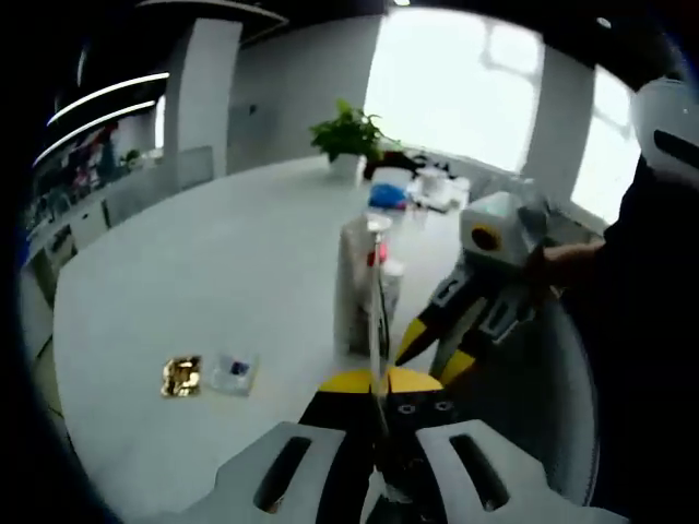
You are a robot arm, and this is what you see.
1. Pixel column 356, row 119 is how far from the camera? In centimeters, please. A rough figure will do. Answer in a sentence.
In camera coordinates, pixel column 356, row 119 has a depth of 92 centimeters.
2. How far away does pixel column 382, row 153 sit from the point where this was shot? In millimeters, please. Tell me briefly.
Pixel column 382, row 153 sits 1017 millimeters from the camera.
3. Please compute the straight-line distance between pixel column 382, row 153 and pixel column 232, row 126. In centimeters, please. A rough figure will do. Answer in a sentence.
As the crow flies, pixel column 382, row 153 to pixel column 232, row 126 is 280 centimeters.
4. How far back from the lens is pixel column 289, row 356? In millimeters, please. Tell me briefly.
Pixel column 289, row 356 is at a depth of 277 millimeters.
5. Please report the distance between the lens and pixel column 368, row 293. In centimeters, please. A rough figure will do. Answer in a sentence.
From where the picture was taken, pixel column 368, row 293 is about 25 centimeters away.
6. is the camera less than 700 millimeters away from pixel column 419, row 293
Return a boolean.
True
